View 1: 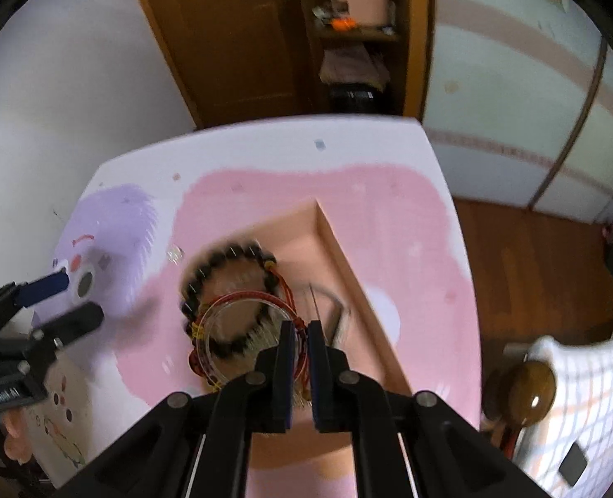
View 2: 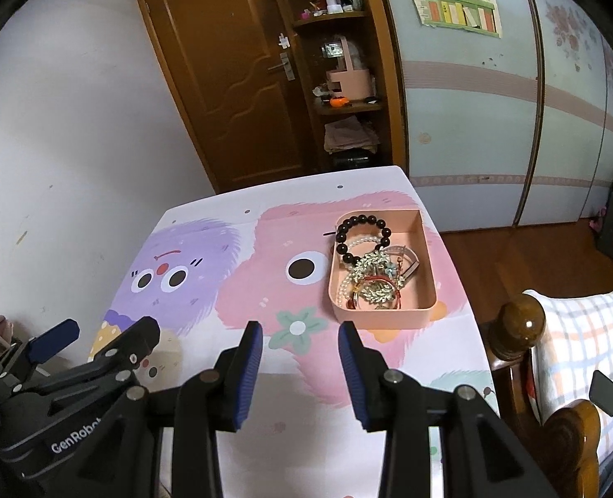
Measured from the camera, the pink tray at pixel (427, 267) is 30.0 centimeters away.
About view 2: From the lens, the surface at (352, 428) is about 21.0 centimeters away.
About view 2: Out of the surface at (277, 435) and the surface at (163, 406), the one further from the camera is the surface at (277, 435).
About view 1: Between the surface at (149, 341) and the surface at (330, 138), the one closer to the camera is the surface at (149, 341).
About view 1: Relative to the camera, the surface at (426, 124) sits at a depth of 76.1 centimeters.
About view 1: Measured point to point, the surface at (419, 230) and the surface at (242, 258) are 17.1 centimeters apart.
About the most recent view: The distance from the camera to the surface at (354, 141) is 123.8 centimeters.
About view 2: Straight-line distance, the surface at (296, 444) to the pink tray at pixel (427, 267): 26.3 centimeters.
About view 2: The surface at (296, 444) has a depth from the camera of 20.7 centimeters.
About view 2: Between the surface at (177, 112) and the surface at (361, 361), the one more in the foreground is the surface at (361, 361).
